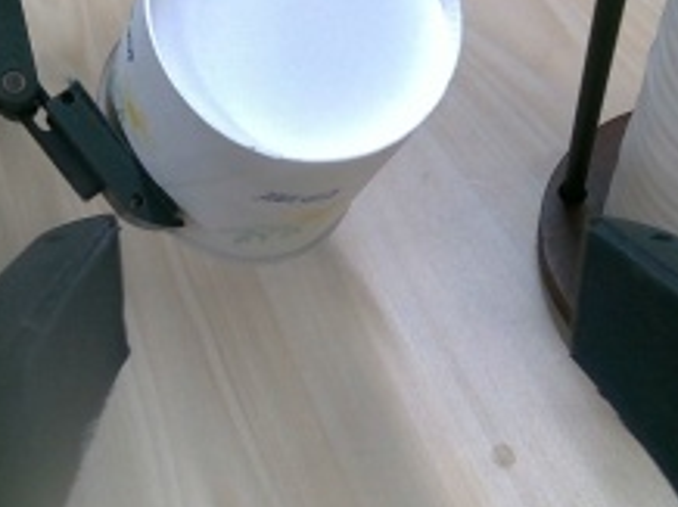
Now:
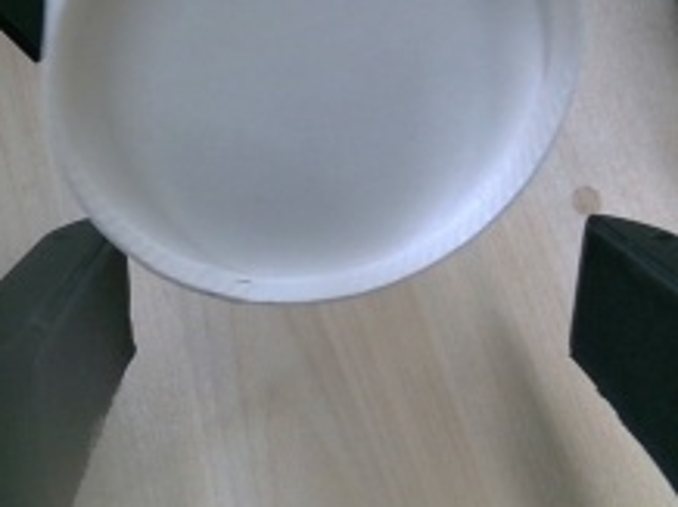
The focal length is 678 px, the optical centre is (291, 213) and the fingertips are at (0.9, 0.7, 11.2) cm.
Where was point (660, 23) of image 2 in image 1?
[535, 314]
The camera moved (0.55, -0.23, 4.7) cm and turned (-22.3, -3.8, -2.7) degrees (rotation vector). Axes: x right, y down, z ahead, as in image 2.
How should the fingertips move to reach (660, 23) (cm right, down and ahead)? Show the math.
In image 1: (535, 314)
Lens distortion: small
With the camera's turn undone = (535, 314) rotated by (22.3, 3.8, 2.7) degrees = (593, 58)
Parallax in x = 593 - 660 = -67 px
Pixels from centre = 593 - 291 = 302 px
Depth = (focal length * move right - pixels from centre * move ahead) / parallax = (678 * 0.55 - 302 * 4.7) / (-67) = (372.9 - 1419.4) / (-67) = -1046.5 / (-67) = 15.6 cm
Right of the camera = (x - centre x) * depth / focal length = (660 - 291) * 15.6 / 678 = 8.5 cm
Down from the camera = (y - centre y) * depth / focal length = (23 - 213) * 15.6 / 678 = -4.4 cm
Offset = (right, down, depth) - fingertips = (8.5, -4.4, 15.6) - (0.9, 0.7, 11.2) = (7.6, -5.1, 4.4) cm
Between the fingers? no
